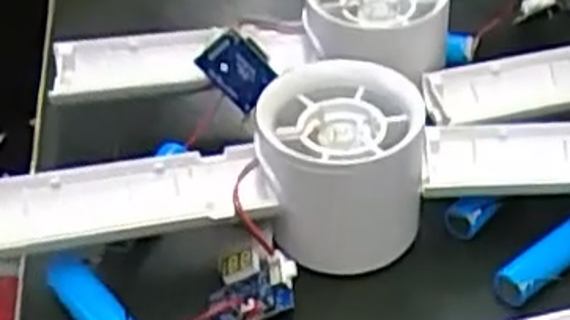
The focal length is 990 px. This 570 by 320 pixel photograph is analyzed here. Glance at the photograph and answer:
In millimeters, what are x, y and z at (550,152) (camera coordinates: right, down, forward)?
(103, -4, 375)

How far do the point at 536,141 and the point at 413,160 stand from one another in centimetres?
6.9

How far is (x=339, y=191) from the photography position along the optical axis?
0.33 m

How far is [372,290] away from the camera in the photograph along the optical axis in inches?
13.91

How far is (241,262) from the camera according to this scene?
0.34m

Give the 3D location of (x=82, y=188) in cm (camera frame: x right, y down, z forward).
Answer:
(-7.0, 1.1, 36.6)

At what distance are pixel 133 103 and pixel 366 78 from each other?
0.312 ft

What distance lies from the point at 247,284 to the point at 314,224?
3.1 centimetres

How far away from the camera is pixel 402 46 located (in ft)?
1.33

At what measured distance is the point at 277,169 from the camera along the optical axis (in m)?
0.34

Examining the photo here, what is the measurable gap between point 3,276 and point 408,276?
0.54m

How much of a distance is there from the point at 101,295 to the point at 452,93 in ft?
0.52

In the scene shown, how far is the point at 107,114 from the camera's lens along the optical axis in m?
0.41

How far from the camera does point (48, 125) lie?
0.42m

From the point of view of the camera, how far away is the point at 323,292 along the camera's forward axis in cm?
35.7

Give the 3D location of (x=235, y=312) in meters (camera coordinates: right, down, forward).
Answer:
(-0.017, 0.052, 0.337)

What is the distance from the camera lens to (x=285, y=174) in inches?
13.18

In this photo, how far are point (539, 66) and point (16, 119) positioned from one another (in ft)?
1.24
